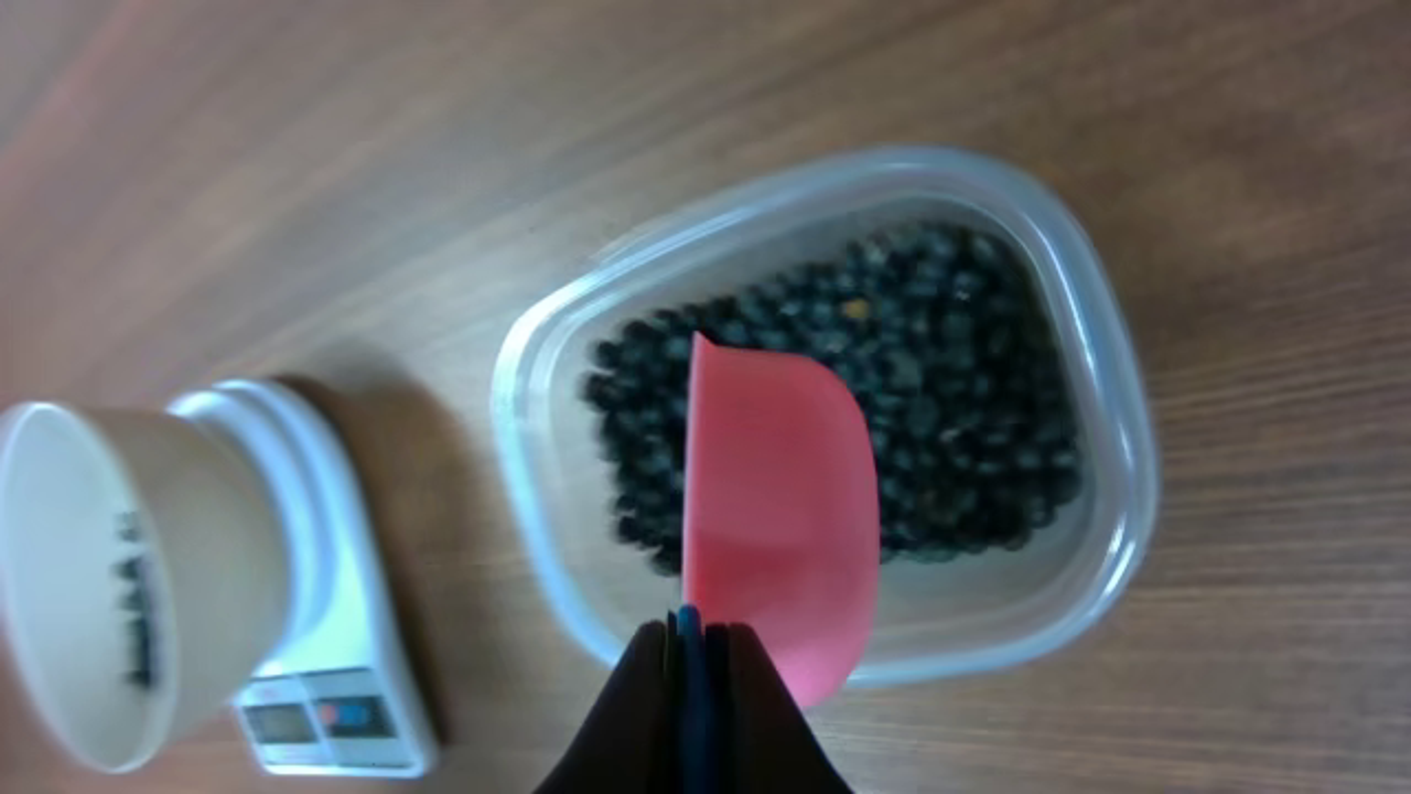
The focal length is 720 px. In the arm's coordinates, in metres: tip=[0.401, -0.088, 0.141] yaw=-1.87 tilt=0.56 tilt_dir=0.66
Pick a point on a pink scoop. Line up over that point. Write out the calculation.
Pink scoop: at (781, 473)
Where the gripper would land: (768, 592)
Offset right in the picture ≈ -0.002 m
Offset up in the picture ≈ 0.017 m
Picture right, in the arm's axes = (cos(yaw), sin(yaw)) = (cos(-1.87), sin(-1.87)) = (-0.295, -0.956)
Picture up, in the arm's axes = (-sin(yaw), cos(yaw)) = (0.956, -0.295)
Move = offset right · picture right + offset up · picture up = -0.002 · (-0.295, -0.956) + 0.017 · (0.956, -0.295) = (0.017, -0.003) m
New position = tip + move = (0.401, -0.088) + (0.017, -0.003) = (0.418, -0.091) m
Distance to move = √(0.017² + (-0.003)²) = 0.017 m
Lined up already (within 0.02 m)? 0.017 < 0.02, so yes
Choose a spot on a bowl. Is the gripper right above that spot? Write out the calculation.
Bowl: at (966, 625)
Where the gripper would land: (768, 592)
Offset right in the picture ≈ 0.025 m
Offset up in the picture ≈ -0.026 m
Picture right, in the arm's axes = (cos(yaw), sin(yaw)) = (cos(-1.87), sin(-1.87)) = (-0.295, -0.956)
Picture up, in the arm's axes = (-sin(yaw), cos(yaw)) = (0.956, -0.295)
Move = offset right · picture right + offset up · picture up = 0.025 · (-0.295, -0.956) + (-0.026) · (0.956, -0.295) = (-0.032, -0.016) m
New position = tip + move = (0.401, -0.088) + (-0.032, -0.016) = (0.369, -0.104) m
Distance to move = √((-0.032)² + (-0.016)²) = 0.036 m
Lined up (within 0.02 m)? 0.036 ≥ 0.02, so no
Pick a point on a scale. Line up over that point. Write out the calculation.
Scale: at (331, 713)
Where the gripper would land: (768, 592)
Offset right in the picture ≈ -0.291 m
Offset up in the picture ≈ -0.168 m
Picture right, in the arm's axes = (cos(yaw), sin(yaw)) = (cos(-1.87), sin(-1.87)) = (-0.295, -0.956)
Picture up, in the arm's axes = (-sin(yaw), cos(yaw)) = (0.956, -0.295)
Move = offset right · picture right + offset up · picture up = -0.291 · (-0.295, -0.956) + (-0.168) · (0.956, -0.295) = (-0.075, 0.328) m
New position = tip + move = (0.401, -0.088) + (-0.075, 0.328) = (0.326, 0.240) m
Distance to move = √((-0.075)² + 0.328²) = 0.336 m
Lined up already (within 0.02 m)? 0.336 ≥ 0.02, so no
